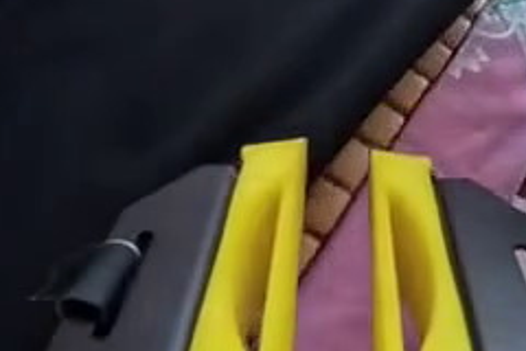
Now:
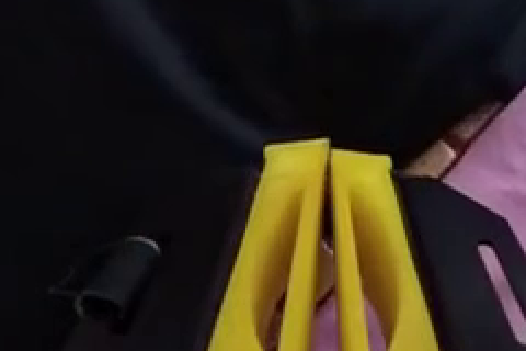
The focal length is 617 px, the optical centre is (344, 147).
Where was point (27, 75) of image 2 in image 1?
out of view
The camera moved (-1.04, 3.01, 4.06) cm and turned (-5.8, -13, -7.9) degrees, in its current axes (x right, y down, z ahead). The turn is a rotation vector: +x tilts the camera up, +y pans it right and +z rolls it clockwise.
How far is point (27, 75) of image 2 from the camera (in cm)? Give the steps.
Same point in image 1: out of view, so can't triangulate
Estimated depth: about 19.1 cm
